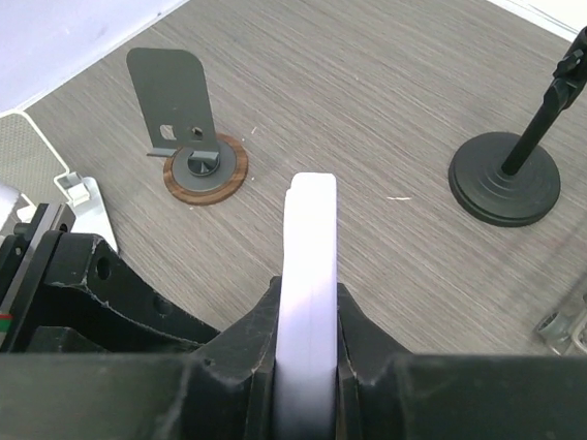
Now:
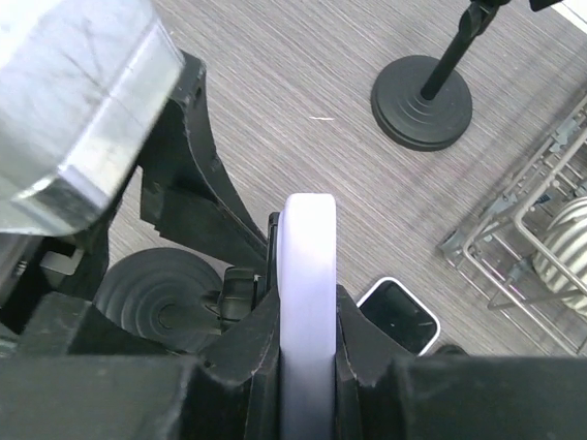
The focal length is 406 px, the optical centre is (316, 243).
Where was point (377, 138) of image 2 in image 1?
[458, 216]
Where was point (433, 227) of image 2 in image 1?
[528, 309]
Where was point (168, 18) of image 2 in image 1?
[253, 115]
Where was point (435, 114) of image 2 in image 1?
[519, 188]
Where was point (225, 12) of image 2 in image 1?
[304, 106]
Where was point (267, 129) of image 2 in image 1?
[344, 211]
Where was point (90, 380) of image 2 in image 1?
on the gripper
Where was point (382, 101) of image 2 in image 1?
[461, 178]
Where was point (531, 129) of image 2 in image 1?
out of view
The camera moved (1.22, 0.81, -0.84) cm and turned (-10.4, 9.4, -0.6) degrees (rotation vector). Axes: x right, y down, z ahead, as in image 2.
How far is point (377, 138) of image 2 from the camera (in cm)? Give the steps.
Match in image 1: (458, 216)
Lens distortion: small
Corrected for the turn = (458, 216) rotated by (10.4, -9.4, 0.6) degrees = (390, 144)
Shift in x = 390 − 377 = 13 px
Pixels from centre = 390 − 316 = 74 px
Depth = (focal length × move right − pixels from centre × move ahead) ÷ shift = (406 × 1.22 − 74 × (-0.84)) ÷ 13 = (495.32 − (-62.16)) ÷ 13 = 557.48 ÷ 13 = 42.9 cm
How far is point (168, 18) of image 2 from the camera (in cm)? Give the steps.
Match in image 1: (253, 115)
Lens distortion: small
Corrected for the turn = (253, 115) rotated by (10.4, -9.4, 0.6) degrees = (176, 19)
Shift in x = 176 − 168 = 8 px, too small to triangulate
Estimated depth ≈ 43.2 cm
